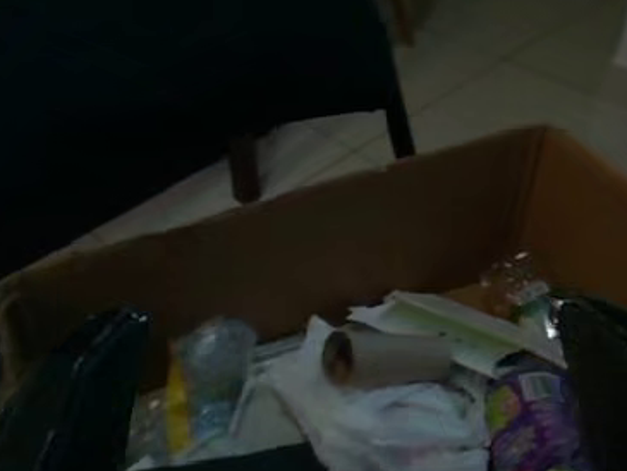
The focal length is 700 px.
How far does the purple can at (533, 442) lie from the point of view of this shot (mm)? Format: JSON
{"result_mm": 490}
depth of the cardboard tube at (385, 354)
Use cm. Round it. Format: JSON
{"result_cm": 52}
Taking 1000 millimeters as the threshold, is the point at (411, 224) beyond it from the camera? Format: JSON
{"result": false}
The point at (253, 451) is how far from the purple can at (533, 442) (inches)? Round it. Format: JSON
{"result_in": 8}
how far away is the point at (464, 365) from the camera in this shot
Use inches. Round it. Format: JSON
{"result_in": 22}
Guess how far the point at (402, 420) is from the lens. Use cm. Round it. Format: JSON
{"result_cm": 49}
